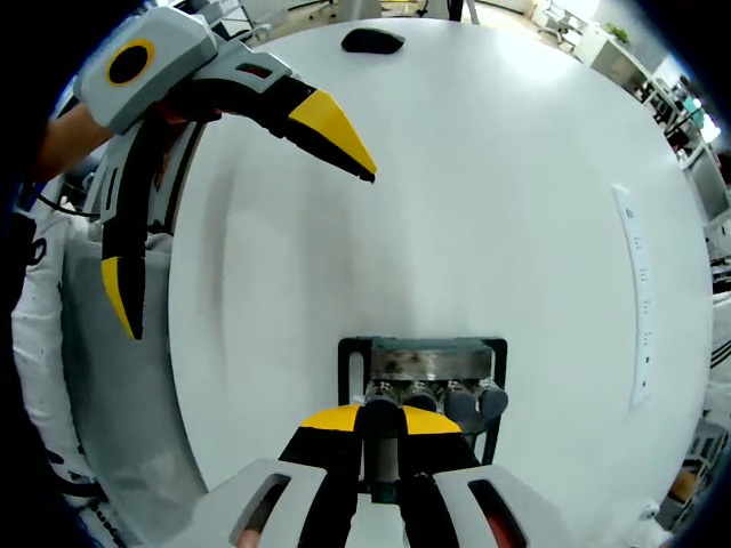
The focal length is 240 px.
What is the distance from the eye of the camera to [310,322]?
0.641 feet

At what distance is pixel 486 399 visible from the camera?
0.118 metres

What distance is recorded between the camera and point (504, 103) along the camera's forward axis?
8.13 inches

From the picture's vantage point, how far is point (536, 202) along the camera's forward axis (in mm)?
192

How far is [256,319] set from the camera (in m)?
0.199

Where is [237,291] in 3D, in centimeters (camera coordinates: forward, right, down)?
(20.3, -13.2, 0.0)

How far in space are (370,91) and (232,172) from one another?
0.622ft

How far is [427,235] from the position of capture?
0.643 feet

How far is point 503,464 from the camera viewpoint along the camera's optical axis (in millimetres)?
169

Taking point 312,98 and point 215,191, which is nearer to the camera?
point 312,98

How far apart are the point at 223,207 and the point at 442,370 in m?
0.262

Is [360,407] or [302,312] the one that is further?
[302,312]

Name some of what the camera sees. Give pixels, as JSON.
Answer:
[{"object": "glass vials", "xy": [419, 397]}]

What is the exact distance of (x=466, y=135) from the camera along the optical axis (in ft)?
0.669

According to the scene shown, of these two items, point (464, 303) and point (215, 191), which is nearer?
point (464, 303)

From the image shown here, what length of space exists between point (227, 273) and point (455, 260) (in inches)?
8.33

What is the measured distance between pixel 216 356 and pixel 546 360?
31.7 cm

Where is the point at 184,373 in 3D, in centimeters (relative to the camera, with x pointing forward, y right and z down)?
(20.0, -21.7, 9.3)
